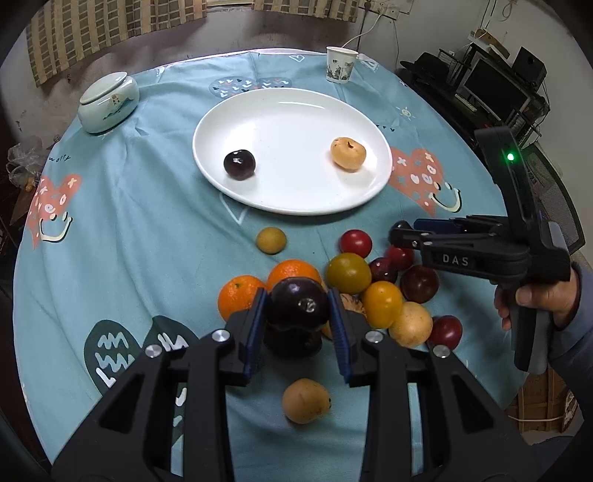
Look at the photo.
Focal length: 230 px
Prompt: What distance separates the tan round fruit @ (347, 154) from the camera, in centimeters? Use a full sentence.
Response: The distance between the lens and the tan round fruit @ (347, 154) is 25.6 centimeters.

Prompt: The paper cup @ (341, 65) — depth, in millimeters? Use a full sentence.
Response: The distance from the camera to the paper cup @ (341, 65) is 387 millimeters.

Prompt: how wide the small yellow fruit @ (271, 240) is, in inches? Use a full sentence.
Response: The breadth of the small yellow fruit @ (271, 240) is about 1.1 inches.

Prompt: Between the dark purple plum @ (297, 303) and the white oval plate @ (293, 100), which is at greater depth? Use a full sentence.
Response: Out of the dark purple plum @ (297, 303) and the white oval plate @ (293, 100), the one further from the camera is the white oval plate.

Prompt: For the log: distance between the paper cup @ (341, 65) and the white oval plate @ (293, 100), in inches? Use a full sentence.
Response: The vector from the paper cup @ (341, 65) to the white oval plate @ (293, 100) has a length of 7.6 inches.

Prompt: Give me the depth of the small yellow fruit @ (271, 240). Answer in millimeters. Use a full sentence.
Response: The z-distance from the camera to the small yellow fruit @ (271, 240) is 206 millimeters.

